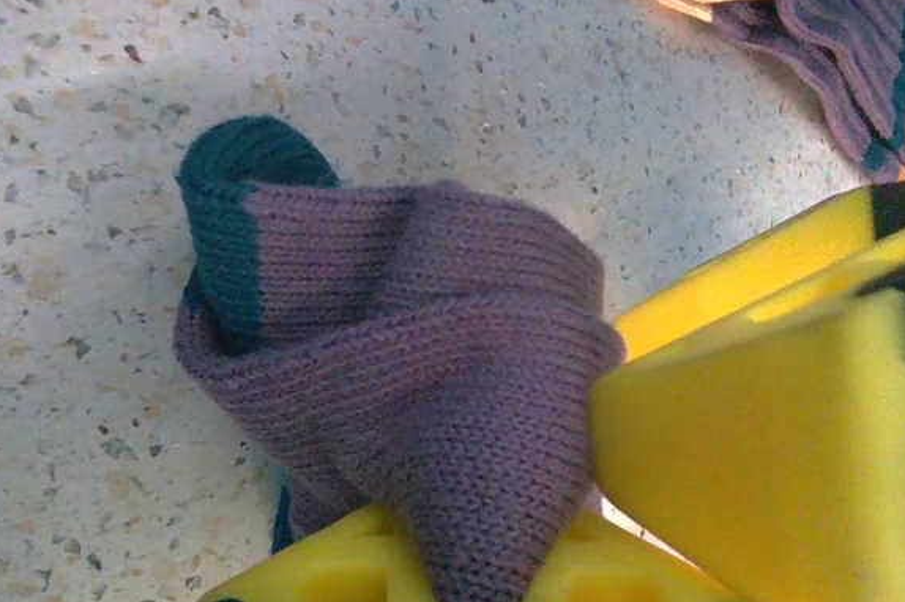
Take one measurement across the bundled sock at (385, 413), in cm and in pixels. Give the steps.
Real size ~ 6.1 cm
Opposite edges: (175, 341), (590, 483)
Apparent size = sqrt((590 - 175)**2 + (483 - 341)**2) = 439 px
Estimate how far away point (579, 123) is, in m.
0.16
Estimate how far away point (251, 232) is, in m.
0.08
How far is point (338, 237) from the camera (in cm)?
7.9
